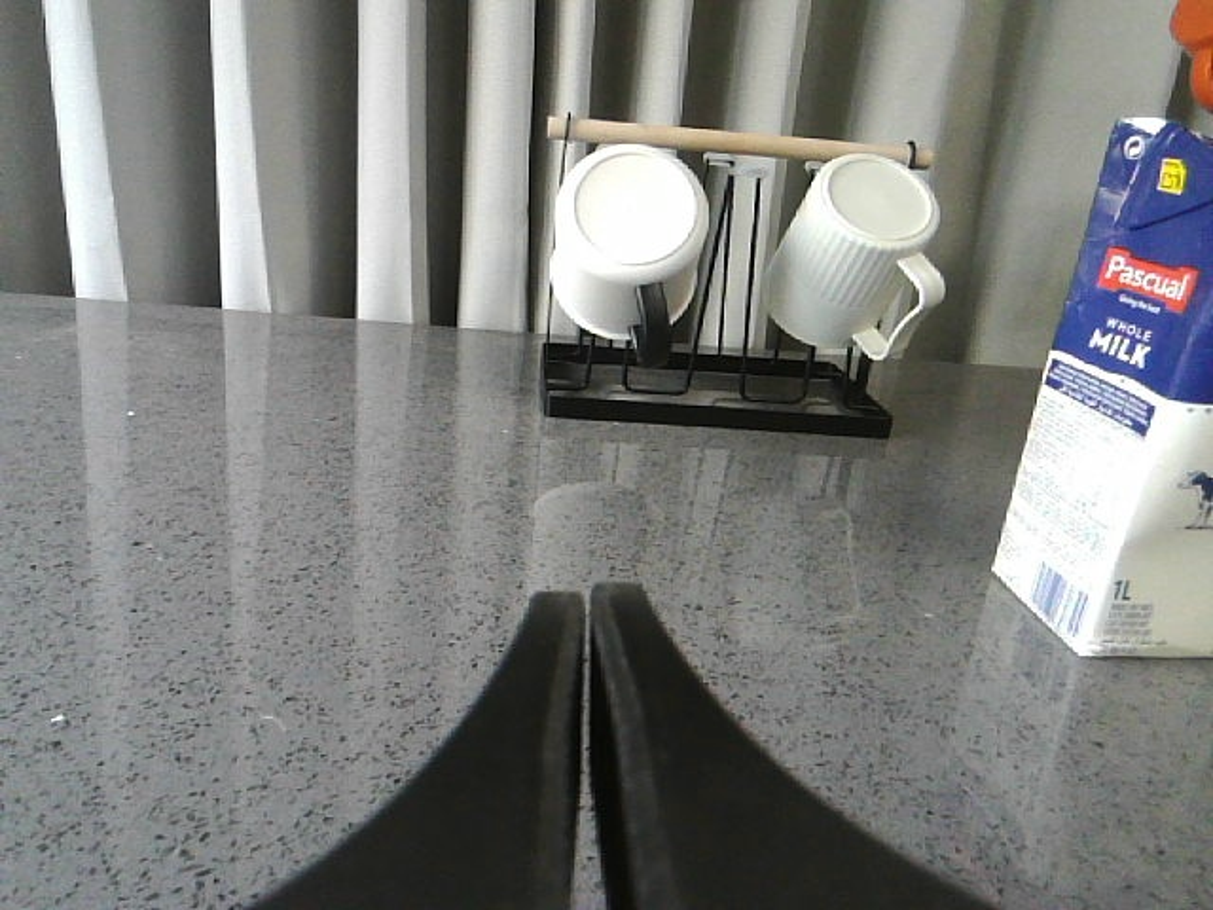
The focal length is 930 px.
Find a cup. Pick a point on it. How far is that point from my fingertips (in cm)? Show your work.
Where the fingertips would meet: at (602, 682), depth ≈ 11.6 cm
Cup: at (848, 254), depth ≈ 53.1 cm
Forward = object depth - fingertip depth = 53.1 - 11.6 = 41.5 cm
Right of the fingertips ≈ 13.8 cm
Down from the fingertips ≈ -12.5 cm
Distance = sqrt(forward^2 + right^2 + down^2) = sqrt(41.5^2 + 13.8^2 + (-12.5)^2) = 45.5 cm
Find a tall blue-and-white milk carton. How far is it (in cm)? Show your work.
Pixel: (1105, 548)
Edges: (1103, 163), (1103, 655)
Size in pixels = 655 - 163 = 492 px
Actual size ≈ 19.4 cm
Distance from the camera = focal length * actual size / size in pixels = 930 * 19.4 / 492 = 36.7 cm
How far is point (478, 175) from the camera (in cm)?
73.7
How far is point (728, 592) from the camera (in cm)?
39.4
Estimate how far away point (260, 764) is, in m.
0.275
